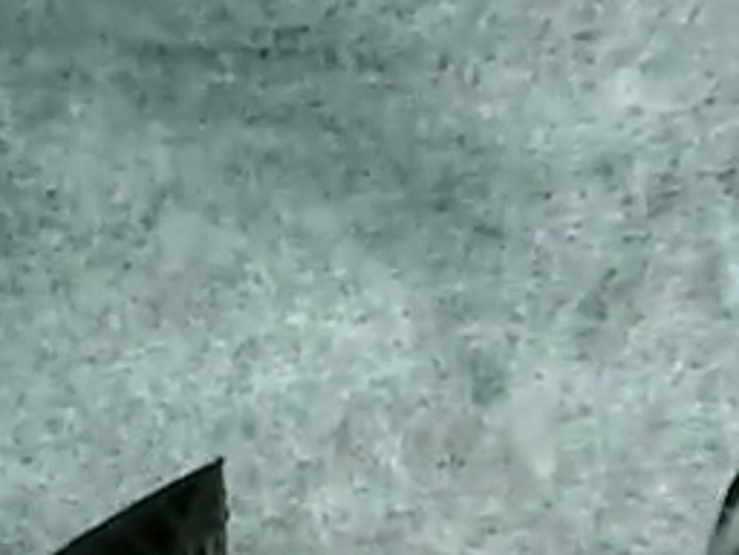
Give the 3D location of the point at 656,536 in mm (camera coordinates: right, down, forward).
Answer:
(34, 31, 156)

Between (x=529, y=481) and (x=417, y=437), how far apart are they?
1.5cm

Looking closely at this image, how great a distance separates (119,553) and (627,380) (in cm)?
6.2

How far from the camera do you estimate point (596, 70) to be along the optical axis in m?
0.13

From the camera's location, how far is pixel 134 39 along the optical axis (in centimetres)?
12.5

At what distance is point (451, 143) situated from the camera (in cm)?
13.2

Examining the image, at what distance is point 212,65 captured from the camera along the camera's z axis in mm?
127

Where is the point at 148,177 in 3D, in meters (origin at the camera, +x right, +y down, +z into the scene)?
(-0.022, -0.010, 0.131)

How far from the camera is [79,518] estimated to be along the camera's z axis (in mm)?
150

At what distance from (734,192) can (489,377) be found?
32 mm

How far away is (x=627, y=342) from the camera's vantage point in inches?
5.66

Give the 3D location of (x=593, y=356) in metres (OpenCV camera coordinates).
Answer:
(0.025, 0.009, 0.145)

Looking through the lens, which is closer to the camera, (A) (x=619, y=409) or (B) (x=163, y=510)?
(B) (x=163, y=510)

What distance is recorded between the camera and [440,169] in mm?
133

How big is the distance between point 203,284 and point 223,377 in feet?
0.04

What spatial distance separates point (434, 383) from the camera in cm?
14.5

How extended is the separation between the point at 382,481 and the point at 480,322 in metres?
0.02

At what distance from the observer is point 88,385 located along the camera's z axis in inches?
5.59

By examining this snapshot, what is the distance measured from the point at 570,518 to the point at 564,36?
58 mm
